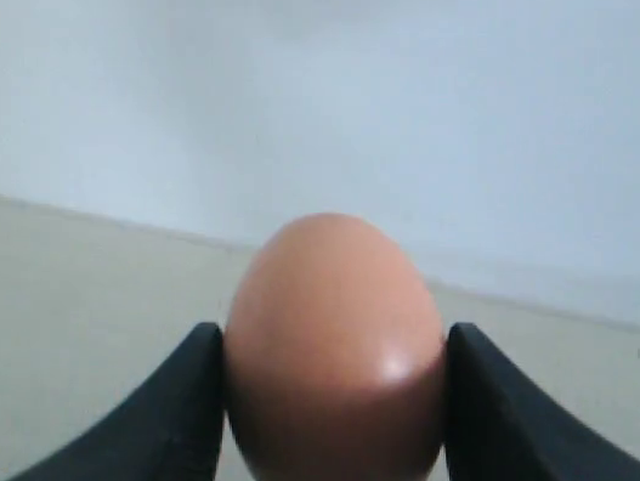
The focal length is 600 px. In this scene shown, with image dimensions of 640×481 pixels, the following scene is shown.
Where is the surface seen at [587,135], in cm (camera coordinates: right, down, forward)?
(13.3, -5.2, 29.4)

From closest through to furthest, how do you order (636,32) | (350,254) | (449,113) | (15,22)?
(350,254) → (636,32) → (449,113) → (15,22)

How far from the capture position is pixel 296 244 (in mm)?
112

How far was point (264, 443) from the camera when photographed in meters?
0.102

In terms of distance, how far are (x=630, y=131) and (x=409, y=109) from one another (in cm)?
11.0

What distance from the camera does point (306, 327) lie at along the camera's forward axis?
0.100m

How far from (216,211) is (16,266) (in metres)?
0.192

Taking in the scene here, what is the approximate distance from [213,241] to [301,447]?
1.315ft

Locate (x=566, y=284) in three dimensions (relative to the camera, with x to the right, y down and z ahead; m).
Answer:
(0.156, 0.028, 0.378)

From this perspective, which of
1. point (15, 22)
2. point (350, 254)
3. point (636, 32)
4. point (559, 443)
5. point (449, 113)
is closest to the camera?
point (559, 443)

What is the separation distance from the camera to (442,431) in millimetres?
108

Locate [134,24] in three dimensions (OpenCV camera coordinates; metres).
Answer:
(-0.109, -0.126, 0.350)

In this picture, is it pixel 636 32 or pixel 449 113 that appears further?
pixel 449 113

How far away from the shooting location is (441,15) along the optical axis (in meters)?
0.274

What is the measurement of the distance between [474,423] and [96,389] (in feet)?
1.255

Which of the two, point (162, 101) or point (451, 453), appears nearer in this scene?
point (451, 453)

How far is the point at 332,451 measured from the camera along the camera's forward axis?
0.098 meters

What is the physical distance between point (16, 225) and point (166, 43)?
0.960 ft

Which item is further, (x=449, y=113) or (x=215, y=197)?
(x=215, y=197)

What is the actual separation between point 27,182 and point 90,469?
51.5 centimetres

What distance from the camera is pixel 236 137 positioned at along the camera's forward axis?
390mm

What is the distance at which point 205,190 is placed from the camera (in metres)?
0.444

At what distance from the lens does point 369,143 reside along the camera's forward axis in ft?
1.152
